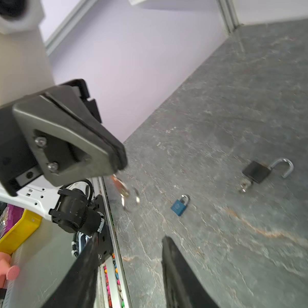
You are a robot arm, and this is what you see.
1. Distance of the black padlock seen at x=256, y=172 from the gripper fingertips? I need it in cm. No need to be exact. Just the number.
31
